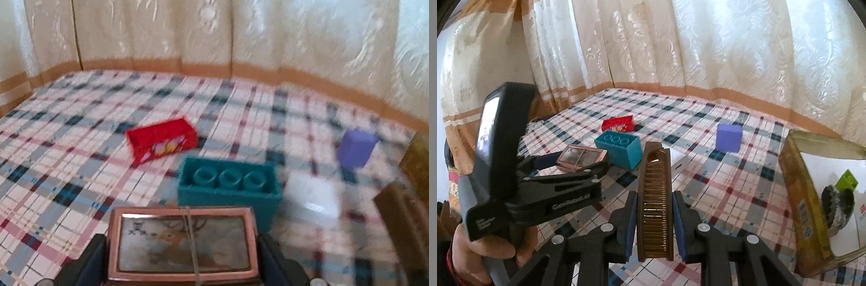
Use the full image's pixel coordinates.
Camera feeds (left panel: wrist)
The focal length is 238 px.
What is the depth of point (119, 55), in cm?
40.3
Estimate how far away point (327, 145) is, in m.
0.24
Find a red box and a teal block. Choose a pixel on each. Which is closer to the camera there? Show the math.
Red box: at (161, 140), depth ≈ 21.0 cm
Teal block: at (229, 187), depth ≈ 14.3 cm
Compare the depths: 14.3 < 21.0
Answer: teal block
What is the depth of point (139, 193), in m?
0.19
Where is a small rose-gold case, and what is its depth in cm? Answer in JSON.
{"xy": [183, 250], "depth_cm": 10.4}
